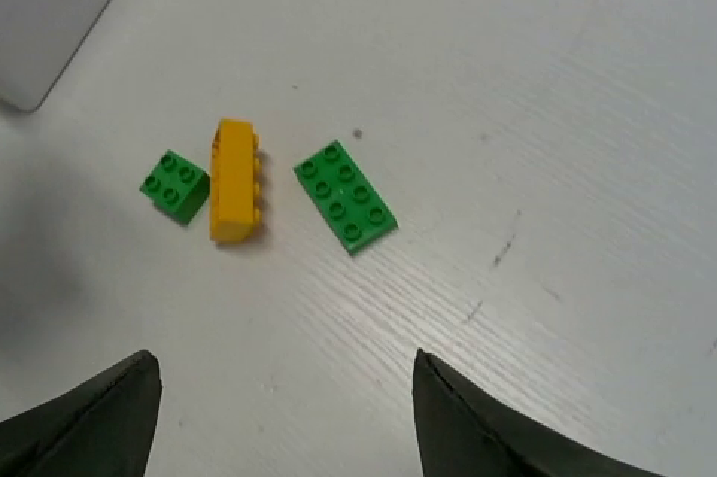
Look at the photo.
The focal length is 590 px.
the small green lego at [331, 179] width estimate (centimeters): 3.0
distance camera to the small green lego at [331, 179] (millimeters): 334
